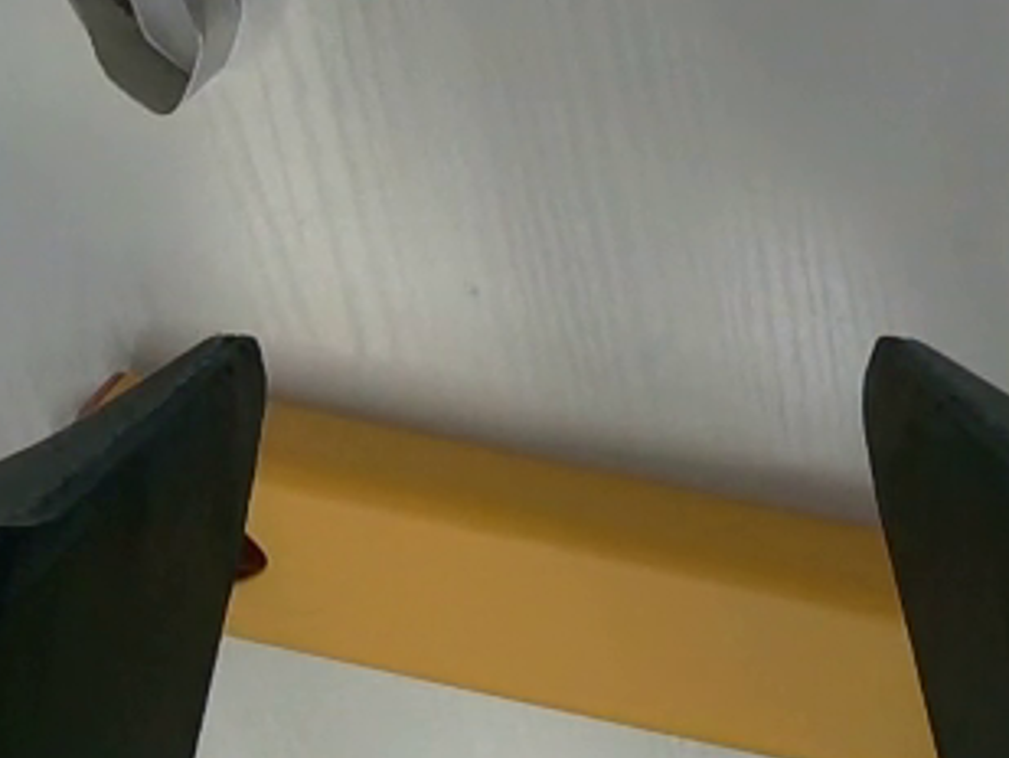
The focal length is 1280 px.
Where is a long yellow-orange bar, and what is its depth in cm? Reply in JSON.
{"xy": [586, 593], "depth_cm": 26.5}
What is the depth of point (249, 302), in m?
0.28
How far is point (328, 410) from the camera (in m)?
0.29
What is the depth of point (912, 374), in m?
0.13
